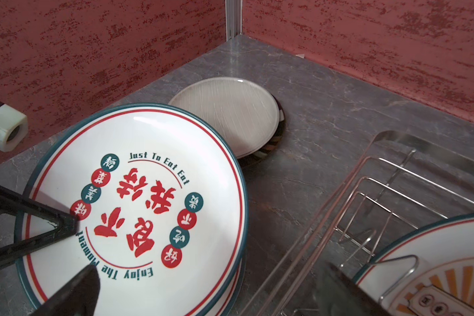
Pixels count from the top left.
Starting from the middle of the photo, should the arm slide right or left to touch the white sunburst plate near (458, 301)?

right

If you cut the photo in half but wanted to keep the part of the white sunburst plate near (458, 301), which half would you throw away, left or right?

left

